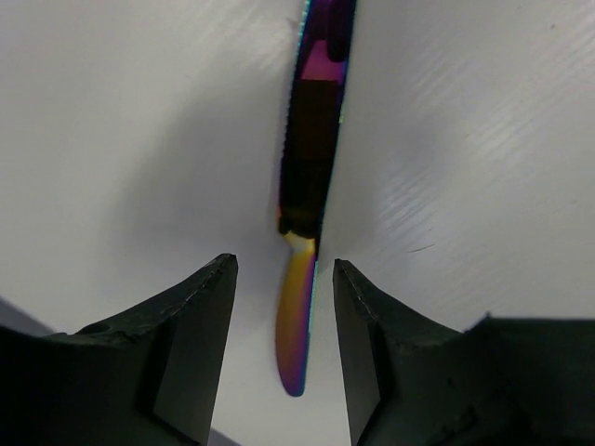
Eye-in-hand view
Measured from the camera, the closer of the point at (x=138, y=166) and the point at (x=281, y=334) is the point at (x=138, y=166).
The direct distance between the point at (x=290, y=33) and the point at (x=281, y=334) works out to 5 inches.
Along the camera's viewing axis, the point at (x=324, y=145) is 5 inches out.
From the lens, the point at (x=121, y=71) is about 5 inches away.
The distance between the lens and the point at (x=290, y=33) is 5 inches.
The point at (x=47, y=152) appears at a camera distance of 6 inches.
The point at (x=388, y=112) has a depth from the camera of 5 inches.
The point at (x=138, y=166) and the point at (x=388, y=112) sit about 4 inches from each other.
